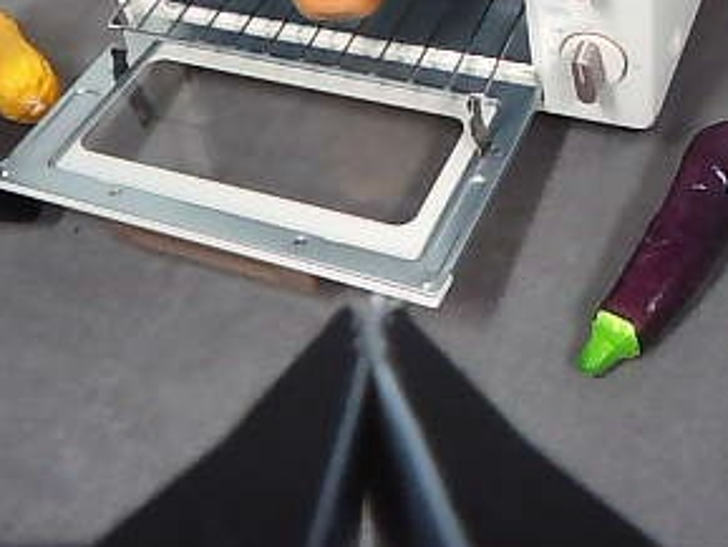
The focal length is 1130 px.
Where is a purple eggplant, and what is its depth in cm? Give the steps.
Location: (716, 190)
Edges: (642, 235), (708, 271)
Apparent size = sqrt((708 - 642)^2 + (271 - 235)^2) = 75 px
Actual size ≈ 3.8 cm
Distance = focal length * actual size / apparent size = 1130 * 3.8 / 75 = 57.3 cm
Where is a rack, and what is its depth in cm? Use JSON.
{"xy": [447, 28], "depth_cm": 67.9}
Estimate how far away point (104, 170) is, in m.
0.67
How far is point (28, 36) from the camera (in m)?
0.83
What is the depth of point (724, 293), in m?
0.59
